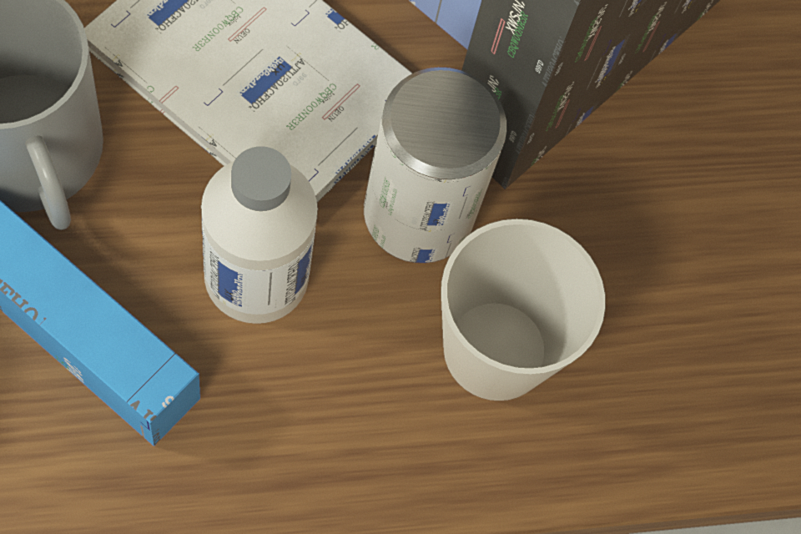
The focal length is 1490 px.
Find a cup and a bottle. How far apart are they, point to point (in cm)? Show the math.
Cup: pixel (517, 307), depth ≈ 87.1 cm
Bottle: pixel (258, 236), depth ≈ 76.2 cm
Gap in the image plane ≈ 14.6 cm
Depth gap = 87.1 - 76.2 = 10.9 cm
Straight-line distance = sqrt(gap in the image plane^2 + depth gap^2) = sqrt(14.6^2 + 10.9^2) = 18.2 cm
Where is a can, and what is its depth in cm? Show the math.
Pixel: (432, 163)
Opposite edges: (375, 154), (491, 177)
Apparent size = sqrt((491 - 375)^2 + (177 - 154)^2) = 118 px
True size ≈ 6.3 cm
Distance from the camera = focal length * true size / apparent size = 1490 * 6.3 / 118 = 79.6 cm
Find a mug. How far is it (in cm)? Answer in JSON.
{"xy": [32, 88], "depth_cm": 89.4}
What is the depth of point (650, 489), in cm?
84.4
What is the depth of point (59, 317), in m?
0.797
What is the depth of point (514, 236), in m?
0.811
